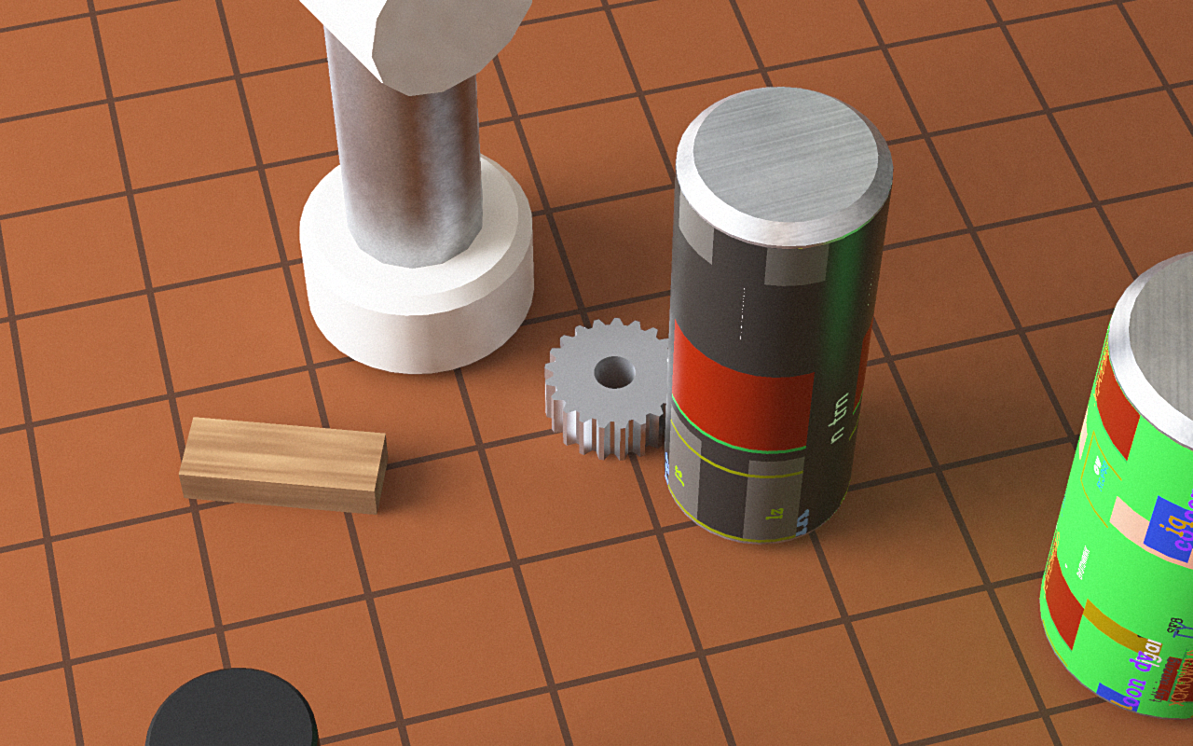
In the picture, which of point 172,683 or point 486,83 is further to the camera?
point 486,83

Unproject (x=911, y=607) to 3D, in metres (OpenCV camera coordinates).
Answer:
(0.086, 0.064, 0.676)

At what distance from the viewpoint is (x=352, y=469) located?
69.0cm

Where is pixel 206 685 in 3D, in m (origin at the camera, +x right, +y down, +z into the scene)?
(-0.091, 0.073, 0.573)

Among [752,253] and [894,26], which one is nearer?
[752,253]

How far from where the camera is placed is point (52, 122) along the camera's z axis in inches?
31.05

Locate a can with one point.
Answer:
(772, 309)

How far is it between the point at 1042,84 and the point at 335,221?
0.792 ft

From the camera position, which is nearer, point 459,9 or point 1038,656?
point 459,9

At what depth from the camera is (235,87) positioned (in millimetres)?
798

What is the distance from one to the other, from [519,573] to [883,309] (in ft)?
0.47

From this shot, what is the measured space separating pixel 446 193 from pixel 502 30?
0.06m

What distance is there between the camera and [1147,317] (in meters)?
0.58

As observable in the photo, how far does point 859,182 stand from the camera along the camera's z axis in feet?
1.94

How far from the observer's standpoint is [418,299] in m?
0.70

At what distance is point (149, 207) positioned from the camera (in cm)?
76.6

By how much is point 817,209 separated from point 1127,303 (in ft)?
0.25

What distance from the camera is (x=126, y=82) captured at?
80.0 cm
